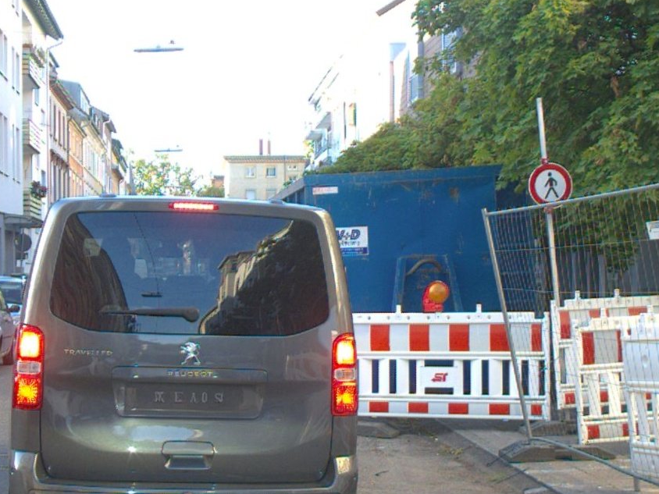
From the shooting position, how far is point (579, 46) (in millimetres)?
15448

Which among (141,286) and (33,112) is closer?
(141,286)

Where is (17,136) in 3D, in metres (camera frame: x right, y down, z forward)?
(-12.51, -4.23, 50.04)

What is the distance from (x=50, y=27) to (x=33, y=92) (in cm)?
410

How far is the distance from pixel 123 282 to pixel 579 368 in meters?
5.22

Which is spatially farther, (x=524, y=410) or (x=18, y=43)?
(x=18, y=43)

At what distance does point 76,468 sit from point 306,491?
1148mm

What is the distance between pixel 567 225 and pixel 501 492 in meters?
9.23

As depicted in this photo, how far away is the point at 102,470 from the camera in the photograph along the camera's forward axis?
6146mm

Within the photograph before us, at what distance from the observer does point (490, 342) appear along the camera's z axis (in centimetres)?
1222

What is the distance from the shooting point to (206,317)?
6.32m

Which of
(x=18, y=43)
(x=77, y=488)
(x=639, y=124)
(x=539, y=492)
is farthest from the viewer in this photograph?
(x=18, y=43)

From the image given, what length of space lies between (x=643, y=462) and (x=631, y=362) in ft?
2.15

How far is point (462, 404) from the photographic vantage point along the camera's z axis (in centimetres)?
1228

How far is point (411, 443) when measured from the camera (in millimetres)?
12024

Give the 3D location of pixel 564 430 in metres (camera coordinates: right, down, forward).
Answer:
(1.83, 1.36, 9.90)

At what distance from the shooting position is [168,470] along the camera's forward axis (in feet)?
20.4

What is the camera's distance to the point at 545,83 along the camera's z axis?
12.5 meters

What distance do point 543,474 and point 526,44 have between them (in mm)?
4752

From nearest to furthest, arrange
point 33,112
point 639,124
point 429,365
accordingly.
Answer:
1. point 639,124
2. point 429,365
3. point 33,112

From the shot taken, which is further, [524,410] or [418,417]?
[418,417]

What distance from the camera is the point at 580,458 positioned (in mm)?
10249

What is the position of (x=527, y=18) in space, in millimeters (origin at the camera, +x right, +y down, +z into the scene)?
(1953, -2156, 12650)
